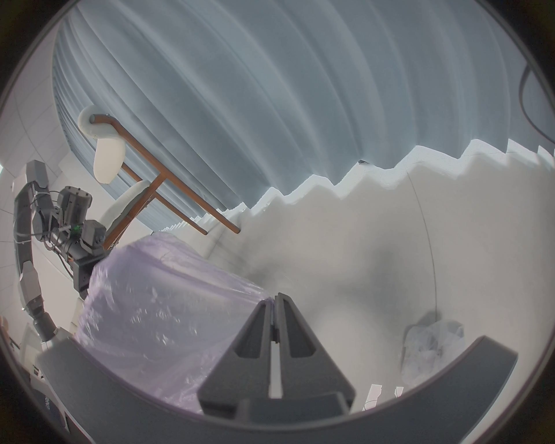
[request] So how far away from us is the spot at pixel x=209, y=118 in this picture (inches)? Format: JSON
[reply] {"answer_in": 18}
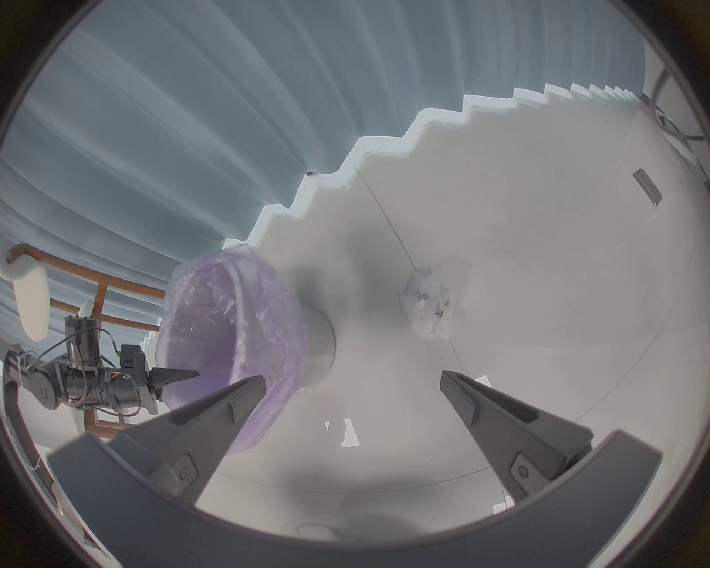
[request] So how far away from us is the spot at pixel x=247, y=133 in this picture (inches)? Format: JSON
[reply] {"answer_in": 13}
